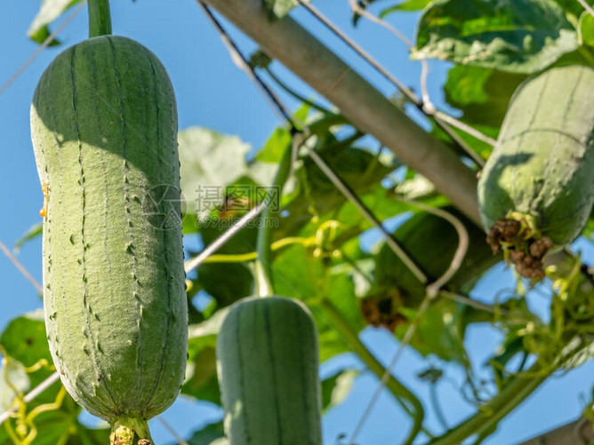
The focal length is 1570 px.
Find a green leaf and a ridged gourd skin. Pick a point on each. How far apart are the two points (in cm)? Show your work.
Green leaf: at (493, 24), depth ~ 125.4 cm
Ridged gourd skin: at (111, 227), depth ~ 85.8 cm
Difference in the image plane ~ 32.2 cm
Depth difference = 125.4 - 85.8 = 39.6 cm
Distance = sqrt(difference in the image plane**2 + depth difference**2) = sqrt(32.2**2 + 39.6**2) = 51.0 cm
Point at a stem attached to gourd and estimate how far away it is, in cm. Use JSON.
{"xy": [267, 227], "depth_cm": 130.8}
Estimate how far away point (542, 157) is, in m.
1.094
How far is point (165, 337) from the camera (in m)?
0.851
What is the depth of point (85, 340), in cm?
84.8
